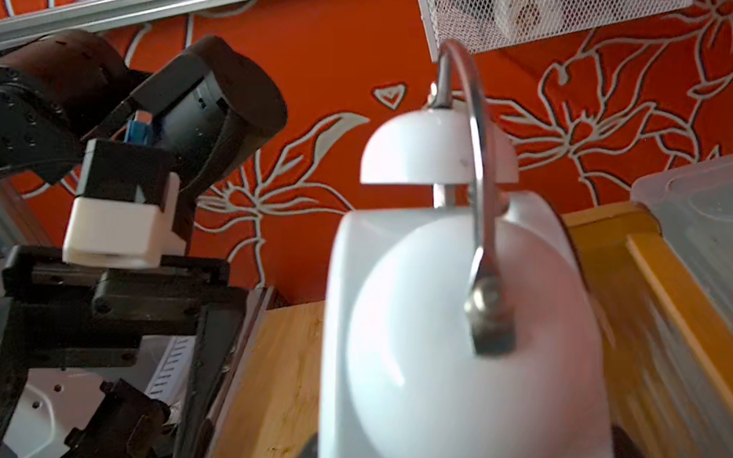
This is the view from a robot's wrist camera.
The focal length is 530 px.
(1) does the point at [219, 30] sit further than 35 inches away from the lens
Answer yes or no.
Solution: No
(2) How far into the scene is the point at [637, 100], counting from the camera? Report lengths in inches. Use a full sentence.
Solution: By my estimate, the point at [637, 100] is 25.2 inches from the camera.
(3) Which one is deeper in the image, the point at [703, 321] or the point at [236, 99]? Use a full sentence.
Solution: Of the two, the point at [236, 99] and the point at [703, 321], the farther is the point at [236, 99].
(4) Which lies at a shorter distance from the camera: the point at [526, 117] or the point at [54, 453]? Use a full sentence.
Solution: When the point at [526, 117] and the point at [54, 453] are compared by distance to the camera, the closer is the point at [54, 453].
